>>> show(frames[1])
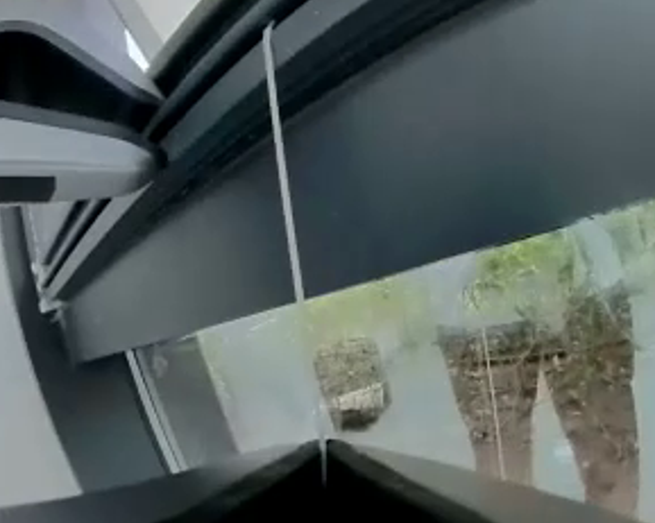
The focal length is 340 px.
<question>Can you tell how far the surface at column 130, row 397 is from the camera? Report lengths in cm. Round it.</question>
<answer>It's about 40 cm away.</answer>
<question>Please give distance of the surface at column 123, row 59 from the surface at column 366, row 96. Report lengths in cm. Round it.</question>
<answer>They're about 11 cm apart.</answer>
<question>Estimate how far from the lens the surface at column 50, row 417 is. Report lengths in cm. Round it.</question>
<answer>The camera is 34 cm from the surface at column 50, row 417.</answer>
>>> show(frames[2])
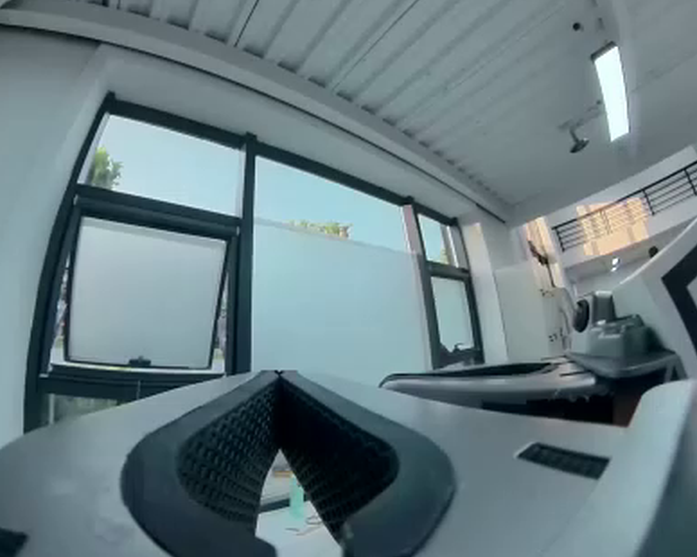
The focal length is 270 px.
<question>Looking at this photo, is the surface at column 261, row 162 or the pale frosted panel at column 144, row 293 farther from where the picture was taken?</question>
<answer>The surface at column 261, row 162 is the more distant one.</answer>
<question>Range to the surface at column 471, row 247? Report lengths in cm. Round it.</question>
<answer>Somewhere near 318 cm.</answer>
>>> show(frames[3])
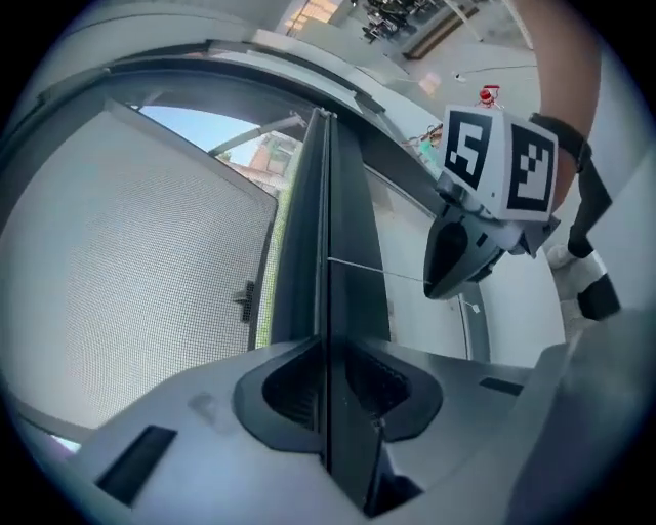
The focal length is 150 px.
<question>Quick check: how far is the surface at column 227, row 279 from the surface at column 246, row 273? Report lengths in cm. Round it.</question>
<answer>Best guess: 6 cm.</answer>
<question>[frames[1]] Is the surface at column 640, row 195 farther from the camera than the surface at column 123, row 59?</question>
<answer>no</answer>
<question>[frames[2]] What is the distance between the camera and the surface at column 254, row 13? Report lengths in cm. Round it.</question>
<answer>Roughly 100 cm.</answer>
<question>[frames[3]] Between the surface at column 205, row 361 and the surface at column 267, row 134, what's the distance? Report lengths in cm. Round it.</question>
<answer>Estimated: 62 cm.</answer>
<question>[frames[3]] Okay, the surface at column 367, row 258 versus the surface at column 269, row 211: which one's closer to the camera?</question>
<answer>I'd say the surface at column 367, row 258.</answer>
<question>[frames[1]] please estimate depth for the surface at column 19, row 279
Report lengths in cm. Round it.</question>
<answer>I'd say 34 cm.</answer>
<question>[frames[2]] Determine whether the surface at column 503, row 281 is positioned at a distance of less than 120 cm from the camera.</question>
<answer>no</answer>
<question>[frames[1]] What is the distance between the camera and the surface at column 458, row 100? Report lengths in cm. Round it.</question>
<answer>The surface at column 458, row 100 sits about 9 cm away.</answer>
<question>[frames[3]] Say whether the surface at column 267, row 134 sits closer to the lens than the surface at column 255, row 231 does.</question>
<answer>yes</answer>
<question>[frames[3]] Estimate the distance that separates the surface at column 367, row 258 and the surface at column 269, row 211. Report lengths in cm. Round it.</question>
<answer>It's about 50 cm.</answer>
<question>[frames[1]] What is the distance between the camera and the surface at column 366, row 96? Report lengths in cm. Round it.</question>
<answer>About 10 cm from the camera.</answer>
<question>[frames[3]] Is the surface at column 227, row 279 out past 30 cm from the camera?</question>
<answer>yes</answer>
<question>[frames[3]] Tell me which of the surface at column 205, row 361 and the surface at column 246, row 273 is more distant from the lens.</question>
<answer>My answer is the surface at column 246, row 273.</answer>
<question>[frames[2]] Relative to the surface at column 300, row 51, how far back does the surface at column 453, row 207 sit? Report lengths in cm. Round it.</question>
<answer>176 cm more distance.</answer>
